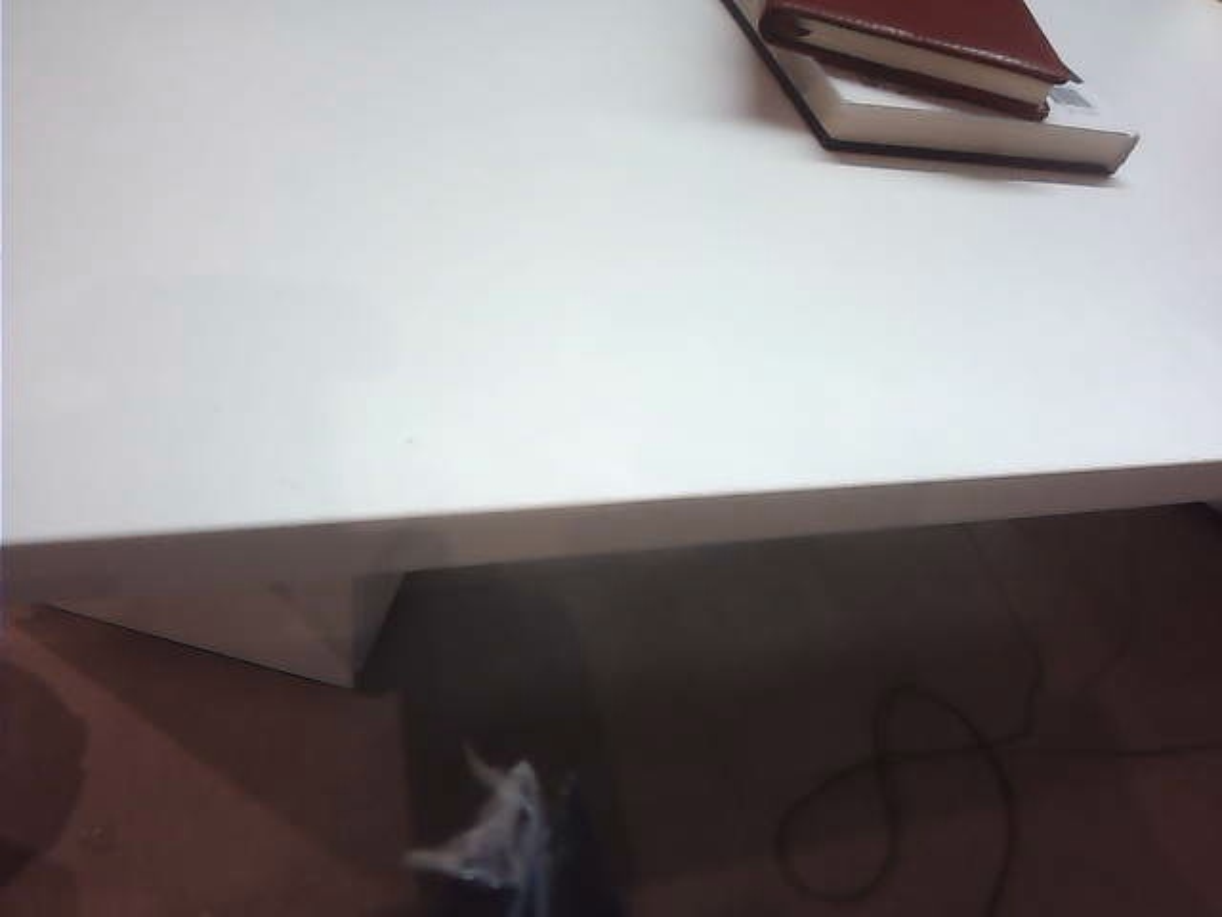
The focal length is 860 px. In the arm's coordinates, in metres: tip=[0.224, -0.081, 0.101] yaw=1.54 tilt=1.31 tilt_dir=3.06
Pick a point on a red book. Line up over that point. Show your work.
Red book: at (982, 52)
Going straight down, the gripper lands: below the image
Gap right in the image ≈ 0.173 m
Gap up in the image ≈ 0.379 m
Image right, in the arm's axes = (cos(yaw), sin(yaw)) = (cos(1.54), sin(1.54)) = (0.031, 1.000)
Image up, in the arm's axes = (-sin(yaw), cos(yaw)) = (-1.000, 0.031)
Move = gap right · image right + gap up · image up = 0.173 · (0.031, 1.000) + 0.379 · (-1.000, 0.031) = (-0.374, 0.185) m
Target = tip + move = (0.224, -0.081) + (-0.374, 0.185) = (-0.150, 0.104) m
Distance to move = √((-0.374)² + 0.185²) = 0.417 m
Lined up to begin with (within 0.02 m)? 0.417 ≥ 0.02, so no
